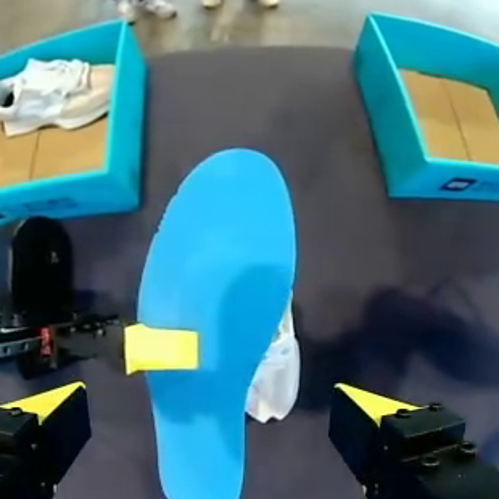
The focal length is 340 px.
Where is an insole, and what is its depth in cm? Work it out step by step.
Position in the image: (218, 274)
Edges: (138, 311), (268, 344)
Size in pixels = sqrt((268 - 138)**2 + (344 - 311)**2) = 134 px
Real size ~ 7.8 cm
Distance = focal length * real size / size in pixels = 340 * 7.8 / 134 = 19.8 cm
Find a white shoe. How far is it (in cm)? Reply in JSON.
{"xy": [126, 7], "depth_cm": 147.3}
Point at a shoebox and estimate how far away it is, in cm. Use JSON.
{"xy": [462, 129], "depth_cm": 49.8}
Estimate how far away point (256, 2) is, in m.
1.509
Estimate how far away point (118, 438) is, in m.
0.478
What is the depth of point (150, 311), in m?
0.197
